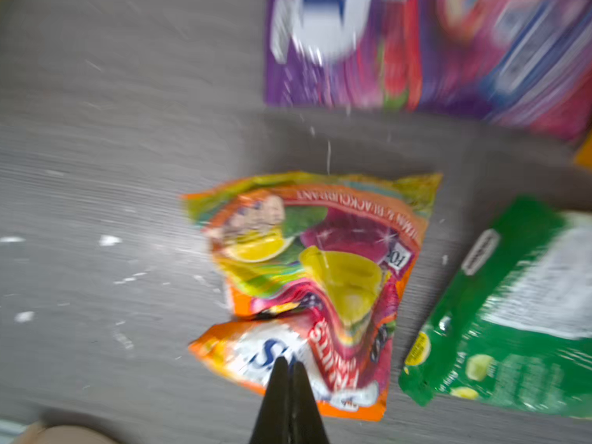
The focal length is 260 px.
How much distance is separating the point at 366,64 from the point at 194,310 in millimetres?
176

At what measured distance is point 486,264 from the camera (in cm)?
12.1

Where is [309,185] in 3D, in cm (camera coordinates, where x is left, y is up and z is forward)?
(-0.6, 1.6, 12.2)

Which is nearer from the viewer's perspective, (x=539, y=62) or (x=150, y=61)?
(x=539, y=62)

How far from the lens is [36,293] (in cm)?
19.3

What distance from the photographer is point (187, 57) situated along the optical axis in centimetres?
13.8

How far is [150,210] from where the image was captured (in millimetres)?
166

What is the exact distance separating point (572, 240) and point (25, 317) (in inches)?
13.72

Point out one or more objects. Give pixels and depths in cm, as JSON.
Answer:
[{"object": "green packet", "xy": [536, 311], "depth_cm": 12.7}]

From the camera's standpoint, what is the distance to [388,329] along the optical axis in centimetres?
14.4

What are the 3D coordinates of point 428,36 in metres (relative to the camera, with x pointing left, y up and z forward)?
(-0.055, 0.072, 0.108)

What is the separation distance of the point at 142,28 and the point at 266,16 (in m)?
0.066

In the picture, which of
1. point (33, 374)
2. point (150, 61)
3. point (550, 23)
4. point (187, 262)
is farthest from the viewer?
point (33, 374)

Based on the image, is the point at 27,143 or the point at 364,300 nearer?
the point at 364,300

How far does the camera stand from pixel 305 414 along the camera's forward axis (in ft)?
0.217

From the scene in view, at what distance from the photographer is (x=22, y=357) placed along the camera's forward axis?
214 millimetres

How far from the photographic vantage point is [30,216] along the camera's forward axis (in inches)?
6.87

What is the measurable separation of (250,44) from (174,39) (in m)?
0.040
